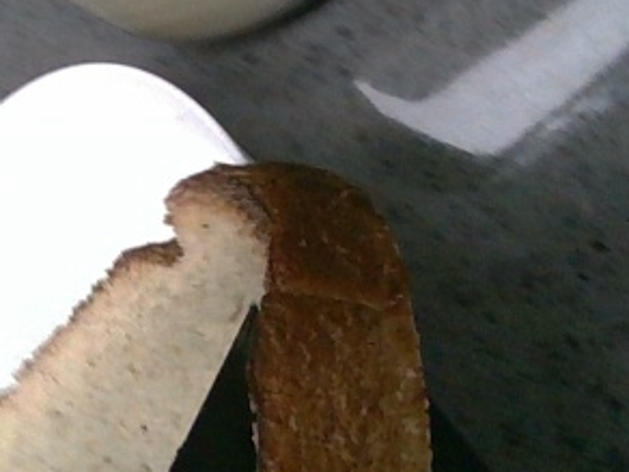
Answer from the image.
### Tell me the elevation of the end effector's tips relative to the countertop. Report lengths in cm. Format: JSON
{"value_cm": 7.6}

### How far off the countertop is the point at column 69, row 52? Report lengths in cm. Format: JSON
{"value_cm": 0.0}

